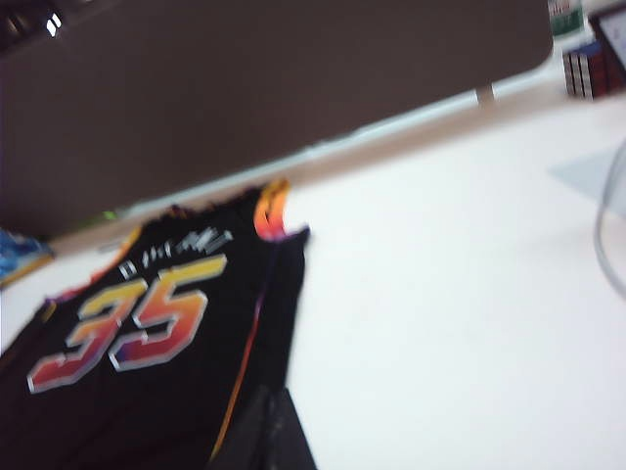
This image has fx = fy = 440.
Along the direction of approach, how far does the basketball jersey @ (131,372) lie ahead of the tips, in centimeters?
23.5cm
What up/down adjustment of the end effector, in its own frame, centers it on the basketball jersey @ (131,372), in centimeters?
down by 26.2cm
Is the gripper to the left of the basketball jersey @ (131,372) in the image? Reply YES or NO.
NO
